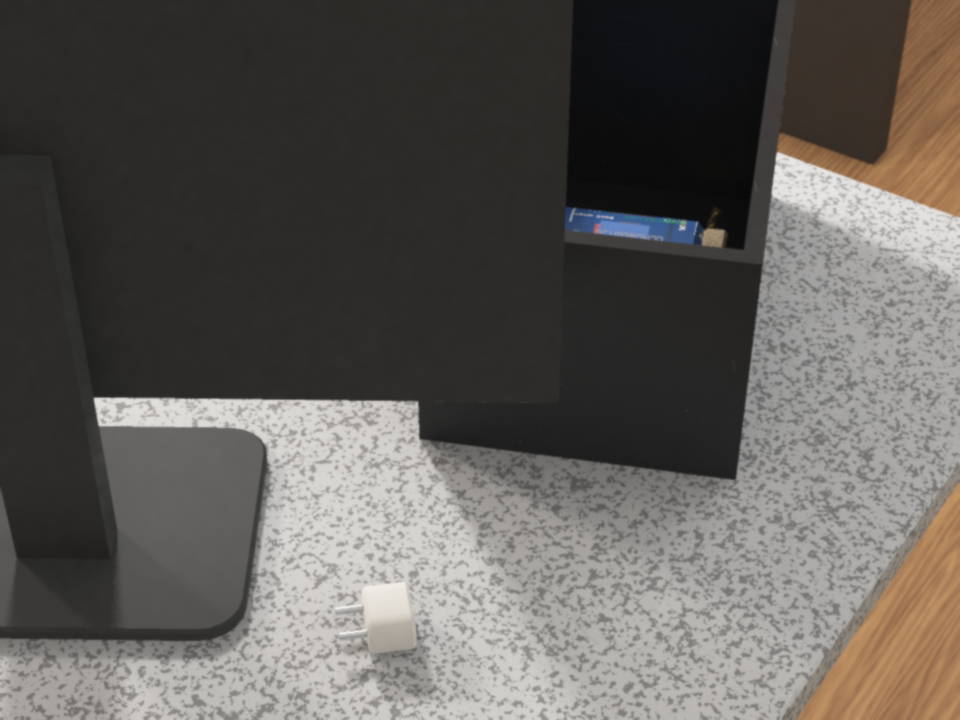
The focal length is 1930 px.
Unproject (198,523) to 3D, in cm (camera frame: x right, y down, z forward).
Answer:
(-16.8, 9.7, 115.2)

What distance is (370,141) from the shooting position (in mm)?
964

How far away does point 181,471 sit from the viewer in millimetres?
1186

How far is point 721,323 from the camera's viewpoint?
111.5 cm

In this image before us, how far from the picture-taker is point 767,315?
1.31 metres

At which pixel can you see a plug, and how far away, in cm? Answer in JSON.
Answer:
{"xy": [384, 618], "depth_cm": 107.7}

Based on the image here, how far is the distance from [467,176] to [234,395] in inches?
7.89

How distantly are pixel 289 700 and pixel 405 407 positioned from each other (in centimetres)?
24.5

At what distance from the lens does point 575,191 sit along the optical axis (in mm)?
1414

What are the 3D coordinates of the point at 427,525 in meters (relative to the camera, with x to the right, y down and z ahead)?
(-0.032, 0.100, 1.165)

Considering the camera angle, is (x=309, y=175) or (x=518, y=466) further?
(x=518, y=466)

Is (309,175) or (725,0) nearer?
(309,175)

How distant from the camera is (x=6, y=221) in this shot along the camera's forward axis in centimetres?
96.8

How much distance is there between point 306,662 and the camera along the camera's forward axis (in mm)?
1085

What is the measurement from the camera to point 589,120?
1388 millimetres

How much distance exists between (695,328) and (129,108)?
0.36 metres

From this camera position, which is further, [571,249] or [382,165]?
[571,249]

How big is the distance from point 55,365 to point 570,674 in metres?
0.33
